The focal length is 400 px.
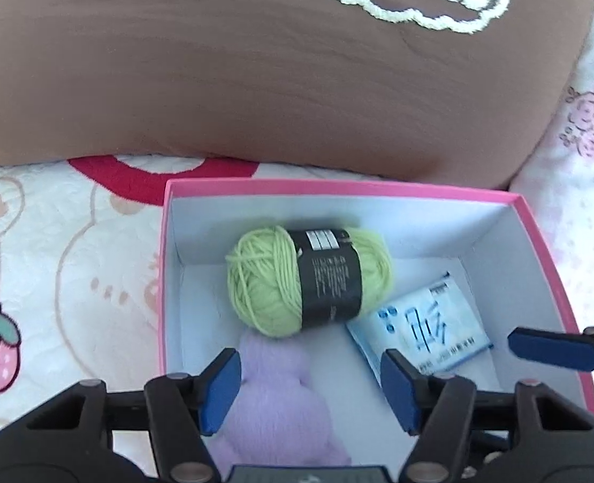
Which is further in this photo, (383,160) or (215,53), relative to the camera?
(383,160)

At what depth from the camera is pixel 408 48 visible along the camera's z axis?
0.295 meters

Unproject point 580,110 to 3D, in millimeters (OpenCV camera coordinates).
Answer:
(296, -144, 327)

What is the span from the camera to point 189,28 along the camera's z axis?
11.14 inches

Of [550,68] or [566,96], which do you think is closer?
[550,68]

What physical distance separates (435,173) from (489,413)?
1.078 ft

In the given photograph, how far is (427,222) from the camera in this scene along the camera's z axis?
0.321 metres

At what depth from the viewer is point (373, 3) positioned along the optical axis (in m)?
0.277

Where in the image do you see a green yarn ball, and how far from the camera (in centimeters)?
(309, 279), 26.2 centimeters

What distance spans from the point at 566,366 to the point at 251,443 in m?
0.194

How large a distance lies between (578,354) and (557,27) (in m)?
0.298

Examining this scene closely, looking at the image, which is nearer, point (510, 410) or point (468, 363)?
point (510, 410)

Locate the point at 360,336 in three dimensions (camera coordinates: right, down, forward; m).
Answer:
(0.050, 0.075, 0.309)

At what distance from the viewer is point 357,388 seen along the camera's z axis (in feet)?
0.976

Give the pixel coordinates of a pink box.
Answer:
[551, 255]

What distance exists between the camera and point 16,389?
0.237m

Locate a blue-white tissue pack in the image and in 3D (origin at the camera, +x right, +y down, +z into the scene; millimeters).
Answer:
(427, 333), at (110, 76, 317)

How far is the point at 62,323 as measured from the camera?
27.7 centimetres

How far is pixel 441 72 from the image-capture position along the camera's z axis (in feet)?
1.004

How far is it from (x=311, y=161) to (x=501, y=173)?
20.7 centimetres

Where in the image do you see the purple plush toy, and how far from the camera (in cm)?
(282, 416), 24.6 cm
